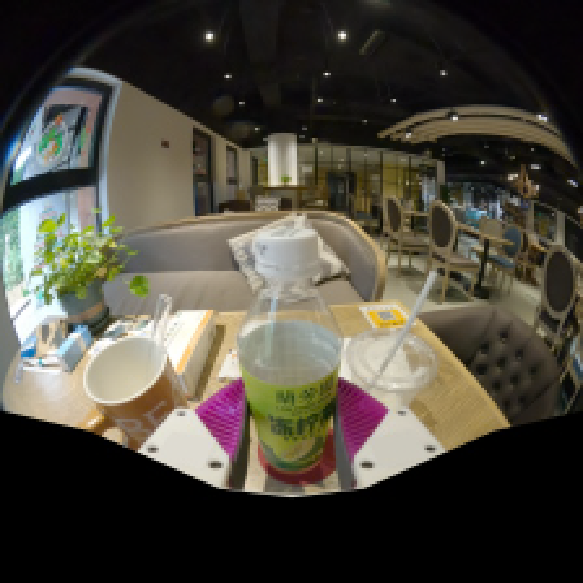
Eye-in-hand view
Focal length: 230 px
Q: Report the depth value at pixel (x=448, y=287). Give it in m. No need to be exact.
A: 2.3
Q: From the camera's point of view, is the light wood table at (x=464, y=396) more than 0.1 metres away? Reply YES or NO.
A: YES
Q: In terms of depth, which comes first from the camera: pixel (x=441, y=287) or pixel (x=290, y=342)?
A: pixel (x=290, y=342)
Q: Which object, pixel (x=157, y=402) or pixel (x=219, y=206), has more distance to the camera?
A: pixel (x=219, y=206)
Q: From the camera's point of view, which is nearer: pixel (x=186, y=196) or pixel (x=230, y=222)?
A: pixel (x=230, y=222)
Q: Let me check the distance from pixel (x=448, y=287) to the light wood table at (x=464, y=396). Give it in m. No need to be exact.
A: 2.6
Q: how far between pixel (x=290, y=342) and pixel (x=186, y=196)
Give it in m. No need to be exact.
A: 3.4
